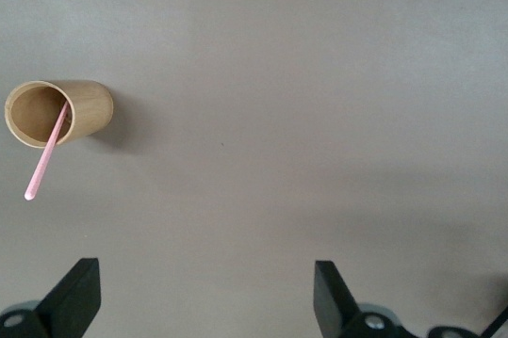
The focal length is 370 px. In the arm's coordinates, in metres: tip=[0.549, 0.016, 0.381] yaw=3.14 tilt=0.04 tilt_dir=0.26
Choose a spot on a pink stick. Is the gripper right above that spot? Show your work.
Pink stick: pixel (35, 184)
Where the gripper would land: (235, 143)
Error right in the picture ≈ -0.195 m
Error up in the picture ≈ -0.010 m
Picture right, in the arm's axes = (cos(yaw), sin(yaw)) = (cos(3.14), sin(3.14)) = (-1.000, 0.002)
Picture up, in the arm's axes = (-sin(yaw), cos(yaw)) = (-0.002, -1.000)
Move = error right × picture right + error up × picture up = -0.195 × (-1.000, 0.002) + (-0.010) × (-0.002, -1.000) = (0.195, 0.010) m
Target = tip + move = (0.549, 0.016) + (0.195, 0.010) = (0.744, 0.026) m
Length of the move = √(0.195² + 0.010²) = 0.195 m
Lined up (within 0.02 m)? 0.195 ≥ 0.02, so no
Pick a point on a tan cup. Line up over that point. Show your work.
Tan cup: pixel (35, 104)
Where the gripper would land: (235, 143)
Error right in the picture ≈ -0.256 m
Error up in the picture ≈ 0.066 m
Picture right, in the arm's axes = (cos(yaw), sin(yaw)) = (cos(3.14), sin(3.14)) = (-1.000, 0.002)
Picture up, in the arm's axes = (-sin(yaw), cos(yaw)) = (-0.002, -1.000)
Move = error right × picture right + error up × picture up = -0.256 × (-1.000, 0.002) + 0.066 × (-0.002, -1.000) = (0.256, -0.067) m
Target = tip + move = (0.549, 0.016) + (0.256, -0.067) = (0.805, -0.051) m
Length of the move = √(0.256² + (-0.067)²) = 0.265 m
Lined up already (within 0.02 m)? 0.265 ≥ 0.02, so no
